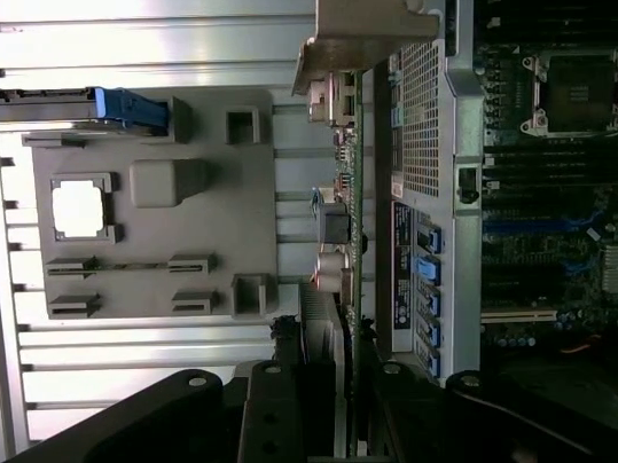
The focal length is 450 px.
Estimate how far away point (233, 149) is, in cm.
40.9
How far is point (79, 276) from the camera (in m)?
0.394
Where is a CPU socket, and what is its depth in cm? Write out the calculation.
Pixel: (580, 85)
Edge pixels: (576, 50), (576, 136)
Span in the image = 136 - 50 = 86 px
Actual span ≈ 7.4 cm
Depth = focal length * actual span / span in the image = 450 * 7.4 / 86 = 38.7 cm
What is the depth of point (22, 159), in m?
0.415
